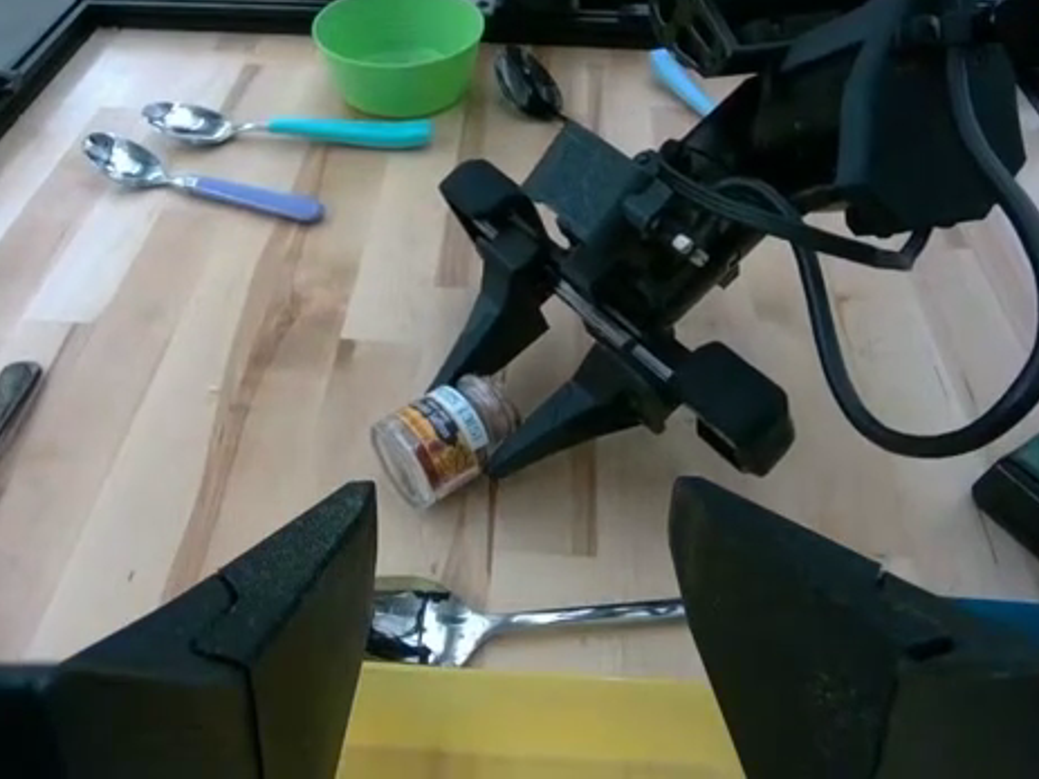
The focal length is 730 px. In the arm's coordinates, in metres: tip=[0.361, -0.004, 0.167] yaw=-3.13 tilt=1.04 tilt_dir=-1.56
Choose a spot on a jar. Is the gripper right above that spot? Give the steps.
Jar: pixel (452, 434)
Where the gripper would land: (494, 774)
Gap right in the image: about -0.015 m
Gap up in the image: about 0.116 m
Image right, in the arm's axes = (cos(yaw), sin(yaw)) = (cos(-3.13), sin(-3.13)) = (-1.000, -0.012)
Image up, in the arm's axes = (-sin(yaw), cos(yaw)) = (0.012, -1.000)
Move = gap right * image right + gap up * image up = -0.015 * (-1.000, -0.012) + 0.116 * (0.012, -1.000) = (0.016, -0.116) m
New position = tip + move = (0.361, -0.004) + (0.016, -0.116) = (0.377, -0.120) m
Distance to move = sqrt(0.016^2 + (-0.116)^2) = 0.117 m
Lined up (within 0.02 m)? 0.117 >= 0.02, so no
